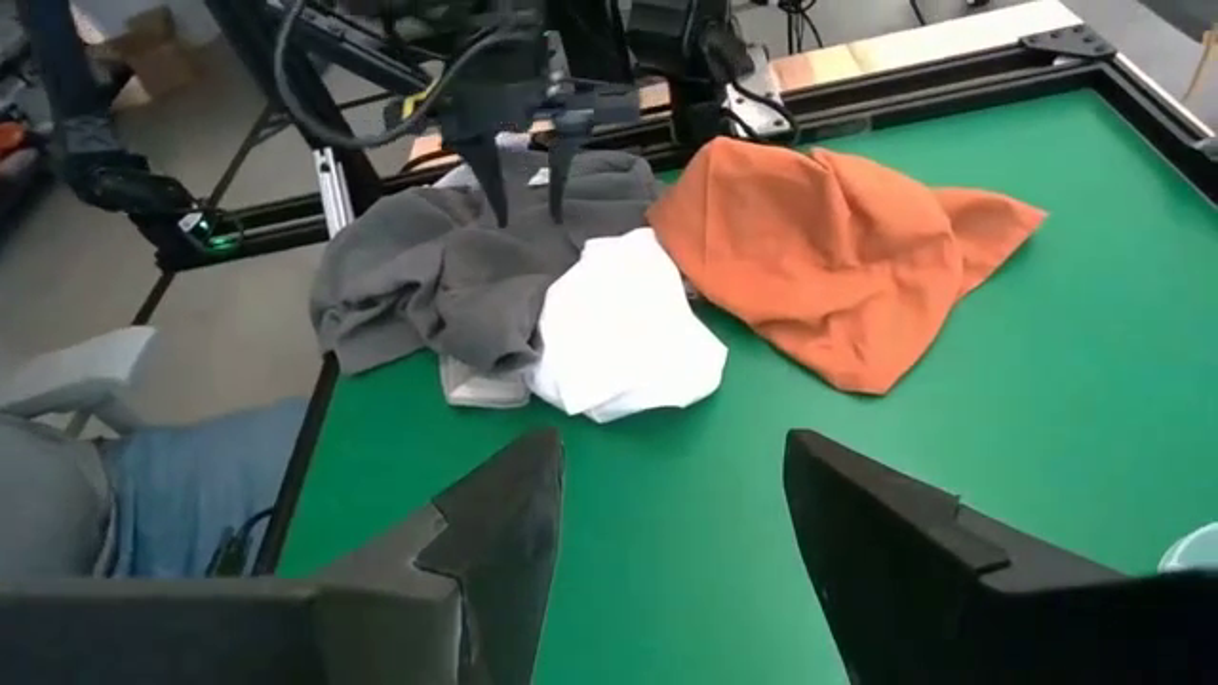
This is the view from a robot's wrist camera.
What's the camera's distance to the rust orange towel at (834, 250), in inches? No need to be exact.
approximately 19 in

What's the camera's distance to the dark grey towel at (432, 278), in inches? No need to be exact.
approximately 20 in

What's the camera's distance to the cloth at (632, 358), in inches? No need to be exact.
approximately 17 in

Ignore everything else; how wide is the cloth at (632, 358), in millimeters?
approximately 131 mm

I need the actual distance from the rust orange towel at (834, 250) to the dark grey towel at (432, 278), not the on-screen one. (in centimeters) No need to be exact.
approximately 32 cm

